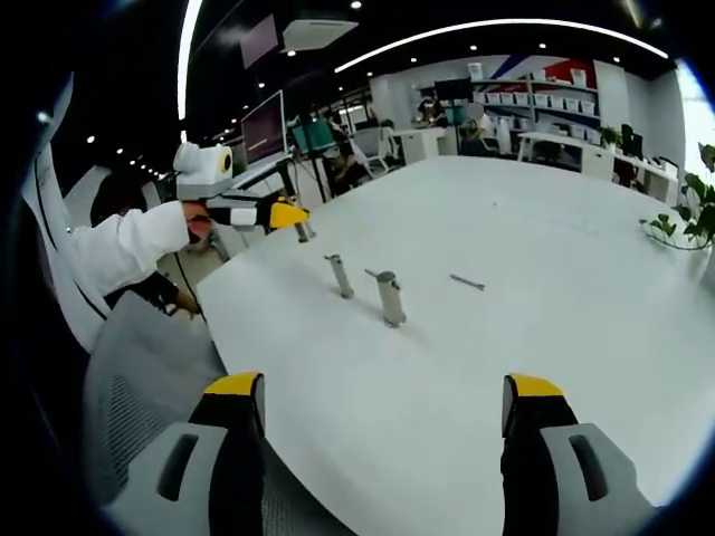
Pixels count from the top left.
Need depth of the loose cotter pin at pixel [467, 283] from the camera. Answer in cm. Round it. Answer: 29 centimetres
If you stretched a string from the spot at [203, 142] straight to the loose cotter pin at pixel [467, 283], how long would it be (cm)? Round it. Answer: 577 centimetres
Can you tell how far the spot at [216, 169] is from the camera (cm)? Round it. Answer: 22 centimetres
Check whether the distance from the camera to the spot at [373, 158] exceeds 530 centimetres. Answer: no
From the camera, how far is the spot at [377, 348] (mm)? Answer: 245 millimetres
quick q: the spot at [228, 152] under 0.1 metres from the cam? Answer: no
